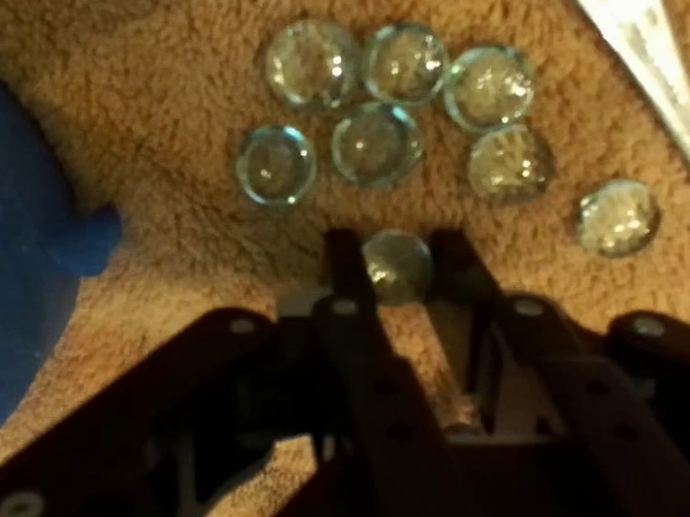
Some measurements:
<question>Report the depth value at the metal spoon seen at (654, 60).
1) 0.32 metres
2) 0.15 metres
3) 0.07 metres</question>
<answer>2</answer>
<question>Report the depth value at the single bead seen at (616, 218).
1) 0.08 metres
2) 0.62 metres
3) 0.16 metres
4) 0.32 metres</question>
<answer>3</answer>
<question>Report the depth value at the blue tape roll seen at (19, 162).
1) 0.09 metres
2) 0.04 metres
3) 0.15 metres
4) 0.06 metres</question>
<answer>3</answer>
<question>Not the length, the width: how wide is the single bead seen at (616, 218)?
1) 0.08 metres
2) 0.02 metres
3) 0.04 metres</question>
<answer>2</answer>
